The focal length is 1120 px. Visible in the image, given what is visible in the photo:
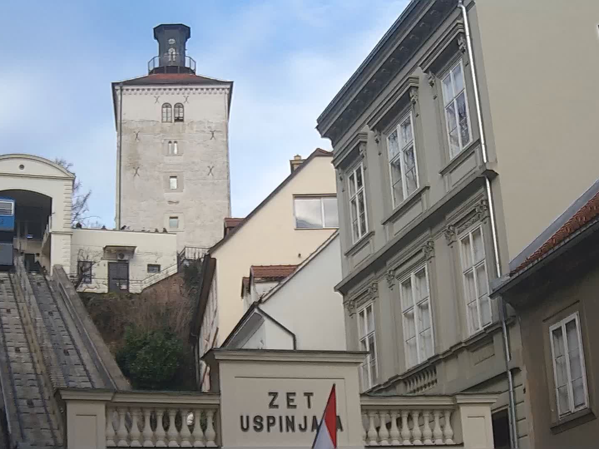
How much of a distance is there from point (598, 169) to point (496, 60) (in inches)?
105

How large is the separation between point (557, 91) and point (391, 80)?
16.4ft

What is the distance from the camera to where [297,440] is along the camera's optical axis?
15.9 meters

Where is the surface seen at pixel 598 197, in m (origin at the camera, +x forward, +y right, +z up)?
(18.15, 4.84, 0.44)

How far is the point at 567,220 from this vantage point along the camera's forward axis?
18.9 m

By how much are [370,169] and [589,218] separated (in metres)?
9.72

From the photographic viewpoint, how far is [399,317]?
23.8m

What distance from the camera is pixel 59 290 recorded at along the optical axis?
159 ft

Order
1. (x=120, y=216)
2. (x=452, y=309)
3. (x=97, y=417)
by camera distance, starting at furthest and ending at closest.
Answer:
(x=120, y=216) → (x=452, y=309) → (x=97, y=417)

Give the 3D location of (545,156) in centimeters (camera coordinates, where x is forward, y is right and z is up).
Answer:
(1976, 434, 120)

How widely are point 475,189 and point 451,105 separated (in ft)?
7.10

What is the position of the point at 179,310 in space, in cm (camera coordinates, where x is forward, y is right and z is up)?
(5243, -557, -402)

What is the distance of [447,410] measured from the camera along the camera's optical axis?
55.1ft

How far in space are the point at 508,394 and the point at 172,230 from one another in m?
59.5

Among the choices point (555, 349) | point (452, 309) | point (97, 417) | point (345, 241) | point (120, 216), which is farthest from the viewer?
point (120, 216)

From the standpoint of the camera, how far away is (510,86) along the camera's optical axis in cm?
2005

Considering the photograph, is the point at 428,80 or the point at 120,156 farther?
the point at 120,156

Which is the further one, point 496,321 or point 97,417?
point 496,321

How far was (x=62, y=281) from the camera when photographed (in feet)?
163

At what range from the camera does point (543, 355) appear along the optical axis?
59.1 ft

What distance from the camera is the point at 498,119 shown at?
1972 centimetres

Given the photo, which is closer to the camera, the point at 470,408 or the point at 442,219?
the point at 470,408

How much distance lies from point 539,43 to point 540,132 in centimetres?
177
